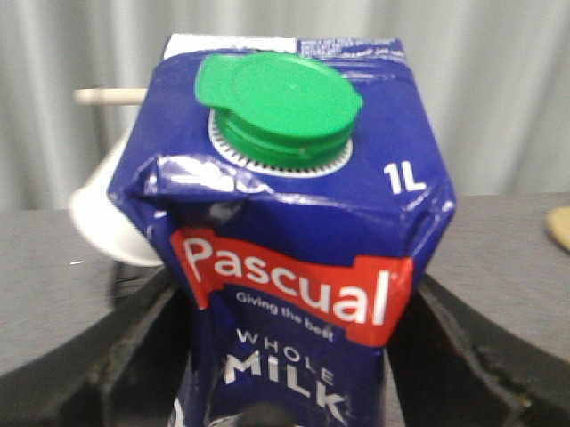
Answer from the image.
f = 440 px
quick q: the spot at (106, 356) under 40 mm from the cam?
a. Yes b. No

b

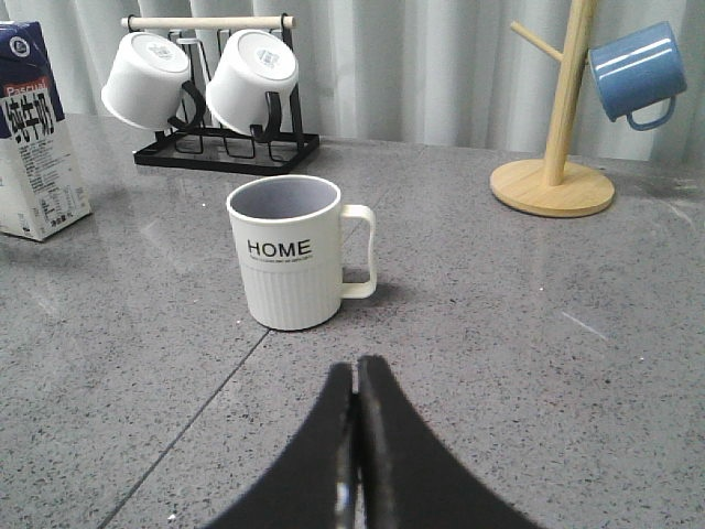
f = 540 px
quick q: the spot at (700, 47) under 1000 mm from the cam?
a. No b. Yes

b

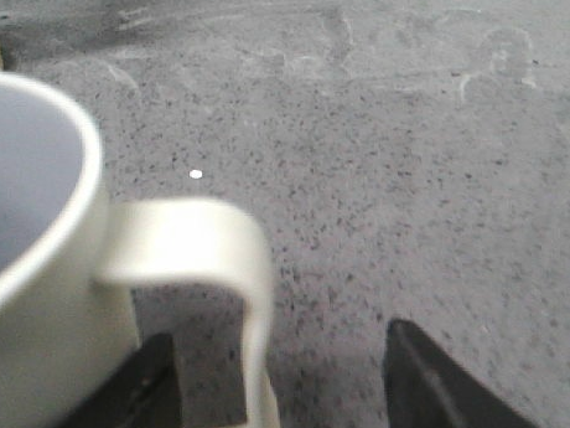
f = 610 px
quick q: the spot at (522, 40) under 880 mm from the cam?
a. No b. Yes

b

